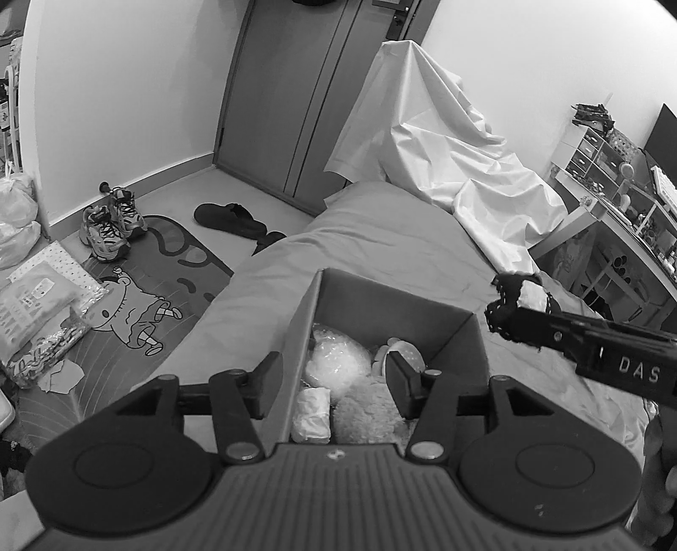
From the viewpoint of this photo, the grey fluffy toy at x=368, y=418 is 8.2 inches away.
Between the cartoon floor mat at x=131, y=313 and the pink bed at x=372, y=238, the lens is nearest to the pink bed.
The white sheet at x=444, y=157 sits 29.2 inches from the camera.
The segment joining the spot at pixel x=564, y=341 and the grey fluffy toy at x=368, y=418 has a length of 5.5 inches.
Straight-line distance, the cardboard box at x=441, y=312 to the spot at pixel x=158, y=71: 49.1 inches.
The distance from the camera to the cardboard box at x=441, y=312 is 11.0 inches.
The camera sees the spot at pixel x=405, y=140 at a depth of 25.3 inches.
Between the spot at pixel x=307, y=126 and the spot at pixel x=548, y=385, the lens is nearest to the spot at pixel x=548, y=385.
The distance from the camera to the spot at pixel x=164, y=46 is 30.7 inches.
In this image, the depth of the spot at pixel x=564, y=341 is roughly 5.2 inches.
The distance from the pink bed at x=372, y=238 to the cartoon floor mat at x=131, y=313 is 27.3 inches.
